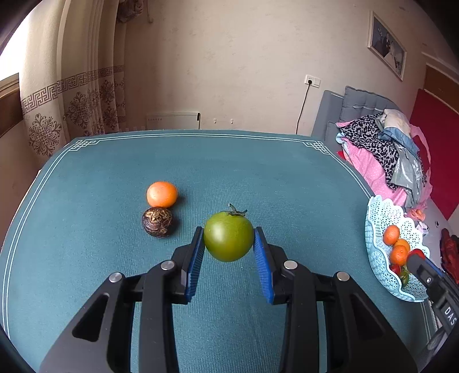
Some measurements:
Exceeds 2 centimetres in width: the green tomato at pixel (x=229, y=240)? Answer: Yes.
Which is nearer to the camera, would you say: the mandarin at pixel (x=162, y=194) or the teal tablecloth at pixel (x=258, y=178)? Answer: The mandarin.
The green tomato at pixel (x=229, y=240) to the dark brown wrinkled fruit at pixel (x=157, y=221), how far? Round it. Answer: 12 centimetres.
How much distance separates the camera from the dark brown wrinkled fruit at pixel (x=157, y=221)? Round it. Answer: 19 centimetres.
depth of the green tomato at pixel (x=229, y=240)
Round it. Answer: 10 centimetres.
